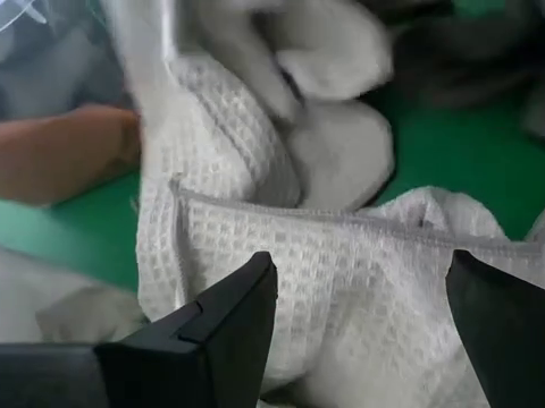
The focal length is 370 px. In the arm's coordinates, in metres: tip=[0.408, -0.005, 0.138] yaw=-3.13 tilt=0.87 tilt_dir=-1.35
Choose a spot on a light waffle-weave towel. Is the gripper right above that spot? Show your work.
Light waffle-weave towel: pixel (335, 272)
Spot straight below the gripper: (380, 306)
Gap right in the picture ~ -0.016 m
Gap up in the picture ~ 0.013 m
Picture right, in the arm's axes = (cos(yaw), sin(yaw)) = (cos(-3.13), sin(-3.13)) = (-1.000, -0.012)
Picture up, in the arm's axes = (-sin(yaw), cos(yaw)) = (0.012, -1.000)
Move = gap right * picture right + gap up * picture up = -0.016 * (-1.000, -0.012) + 0.013 * (0.012, -1.000) = (0.016, -0.013) m
Goal = tip + move = (0.408, -0.005) + (0.016, -0.013) = (0.424, -0.018) m
Distance to move = sqrt(0.016**2 + (-0.013)**2) = 0.021 m
Lined up (within 0.02 m)? 0.021 >= 0.02, so no
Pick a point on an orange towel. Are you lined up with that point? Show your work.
Orange towel: pixel (52, 153)
Spot straight below the gripper: (380, 306)
Gap right in the picture ~ -0.211 m
Gap up in the picture ~ 0.112 m
Picture right, in the arm's axes = (cos(yaw), sin(yaw)) = (cos(-3.13), sin(-3.13)) = (-1.000, -0.012)
Picture up, in the arm's axes = (-sin(yaw), cos(yaw)) = (0.012, -1.000)
Move = gap right * picture right + gap up * picture up = -0.211 * (-1.000, -0.012) + 0.112 * (0.012, -1.000) = (0.212, -0.109) m
Goal = tip + move = (0.408, -0.005) + (0.212, -0.109) = (0.620, -0.114) m
Distance to move = sqrt(0.212**2 + (-0.109)**2) = 0.238 m
Lined up (within 0.02 m)? 0.238 >= 0.02, so no
